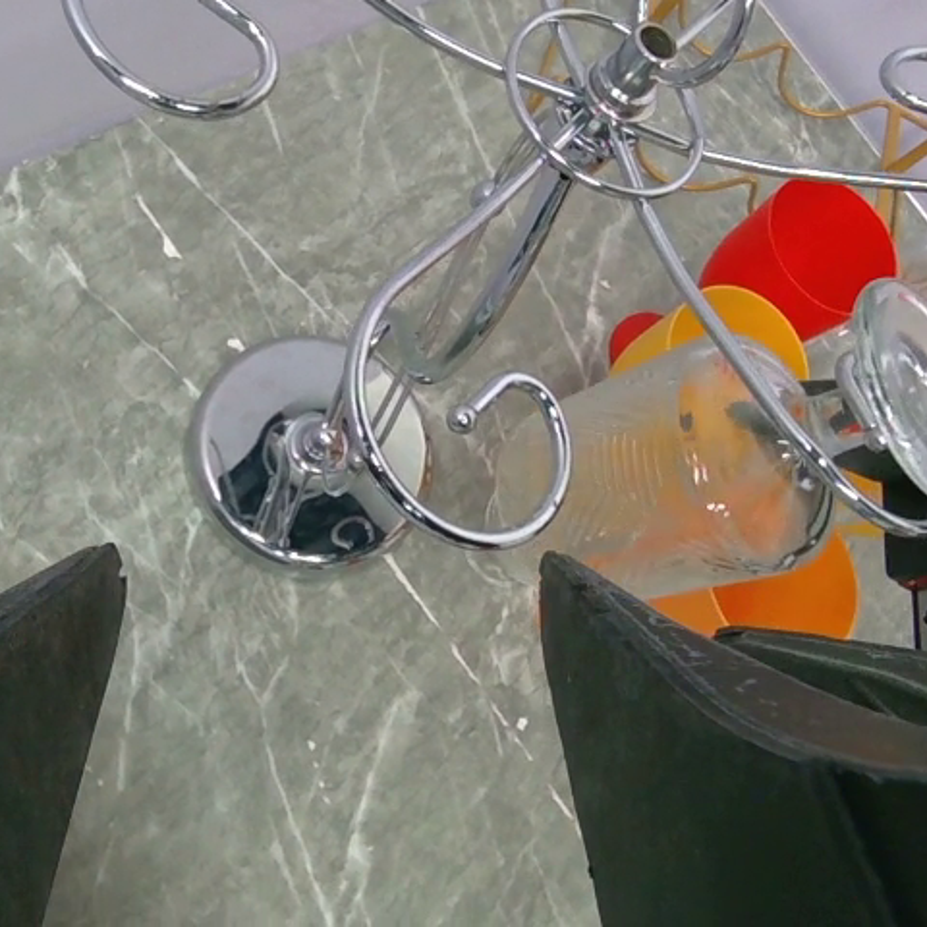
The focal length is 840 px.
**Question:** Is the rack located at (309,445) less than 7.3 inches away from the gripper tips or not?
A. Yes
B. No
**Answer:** B

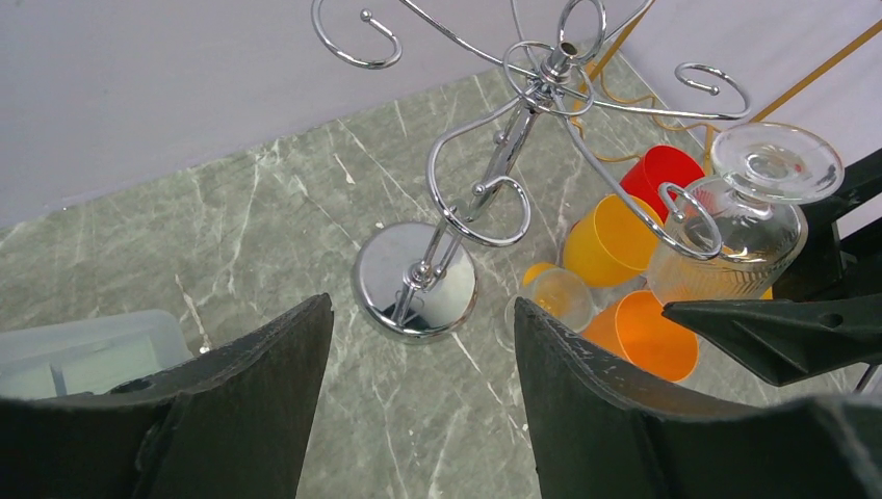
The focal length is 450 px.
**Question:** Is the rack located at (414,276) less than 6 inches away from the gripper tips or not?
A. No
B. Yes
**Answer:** A

